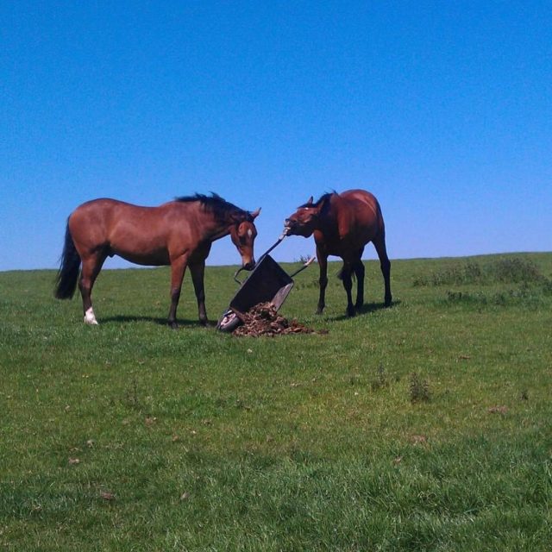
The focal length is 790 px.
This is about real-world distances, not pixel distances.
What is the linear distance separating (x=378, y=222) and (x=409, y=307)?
2.22 meters

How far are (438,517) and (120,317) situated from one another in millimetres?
12251

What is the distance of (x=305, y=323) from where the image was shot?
47.8 feet

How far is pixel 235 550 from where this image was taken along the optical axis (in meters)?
4.57

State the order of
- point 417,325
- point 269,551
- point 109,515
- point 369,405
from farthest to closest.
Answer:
point 417,325, point 369,405, point 109,515, point 269,551

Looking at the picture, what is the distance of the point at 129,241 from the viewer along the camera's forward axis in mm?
14859

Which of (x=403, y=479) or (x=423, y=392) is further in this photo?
(x=423, y=392)

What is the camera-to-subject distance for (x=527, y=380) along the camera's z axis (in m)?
9.30

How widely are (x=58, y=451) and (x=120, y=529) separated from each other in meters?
2.23

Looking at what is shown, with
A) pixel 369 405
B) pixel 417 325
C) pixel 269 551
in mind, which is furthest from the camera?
pixel 417 325

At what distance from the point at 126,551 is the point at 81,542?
16.2 inches

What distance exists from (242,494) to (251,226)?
8.89 meters

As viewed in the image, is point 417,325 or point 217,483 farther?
point 417,325

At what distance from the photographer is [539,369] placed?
994cm

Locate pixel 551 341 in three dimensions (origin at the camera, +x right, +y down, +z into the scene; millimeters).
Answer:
(4121, 987, 11773)

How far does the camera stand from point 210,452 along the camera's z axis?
704 centimetres

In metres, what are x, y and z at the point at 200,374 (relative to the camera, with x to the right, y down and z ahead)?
(-0.98, 1.28, 10.23)

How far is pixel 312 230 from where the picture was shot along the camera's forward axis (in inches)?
594

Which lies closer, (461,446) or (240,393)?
(461,446)

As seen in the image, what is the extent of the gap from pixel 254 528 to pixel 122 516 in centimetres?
113

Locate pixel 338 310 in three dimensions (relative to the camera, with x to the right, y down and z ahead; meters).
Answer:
(1.37, 0.77, 17.25)

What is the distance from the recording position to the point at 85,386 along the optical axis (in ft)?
31.8

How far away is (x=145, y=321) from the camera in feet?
50.2
